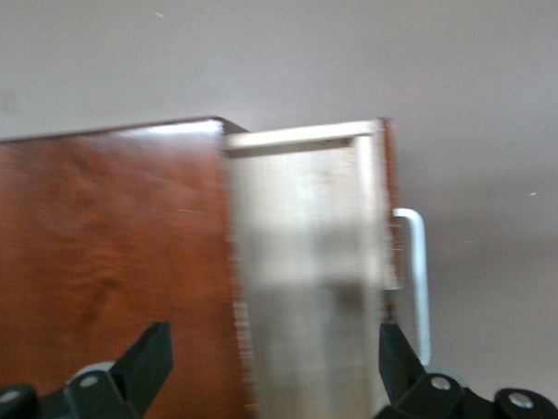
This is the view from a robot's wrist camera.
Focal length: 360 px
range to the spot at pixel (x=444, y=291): 0.482m.
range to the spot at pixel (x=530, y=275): 0.473m.
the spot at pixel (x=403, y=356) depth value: 0.120m.
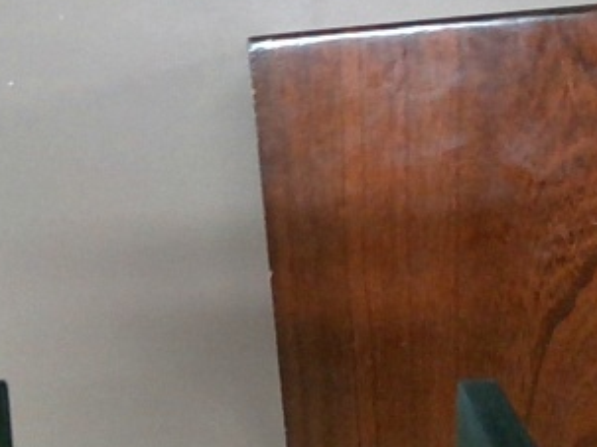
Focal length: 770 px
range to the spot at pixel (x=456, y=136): 0.355m.
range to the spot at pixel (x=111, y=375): 0.610m.
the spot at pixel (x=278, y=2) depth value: 0.545m.
